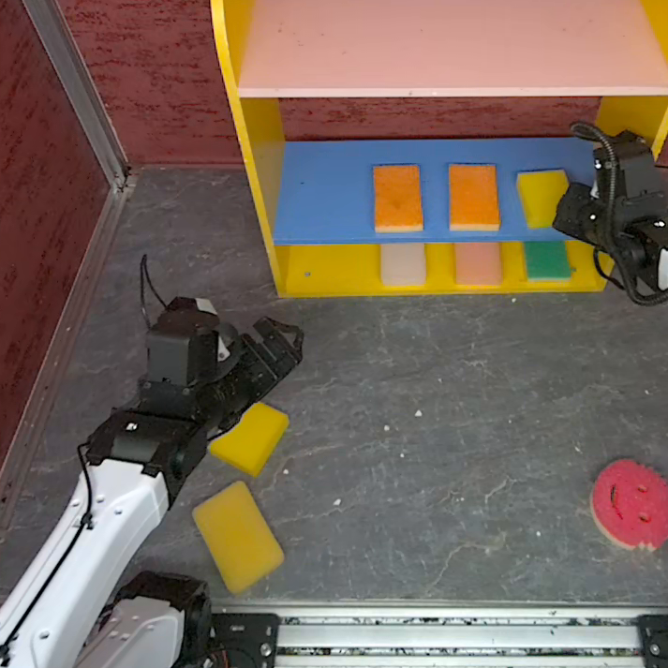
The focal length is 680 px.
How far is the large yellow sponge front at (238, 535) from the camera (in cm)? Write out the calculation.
Physical span ≈ 12.0 cm
Edges: (216, 490), (261, 580)
Span in pixels = √((261 - 216)² + (580 - 490)²) = 101 px
Depth = focal length · physical span / span in pixels = 680 · 12.0 / 101 = 80.8 cm
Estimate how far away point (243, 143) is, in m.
0.809
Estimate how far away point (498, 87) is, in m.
0.754
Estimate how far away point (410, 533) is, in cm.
83.6
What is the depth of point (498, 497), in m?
0.867
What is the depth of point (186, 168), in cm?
124.6
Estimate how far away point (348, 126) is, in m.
1.197
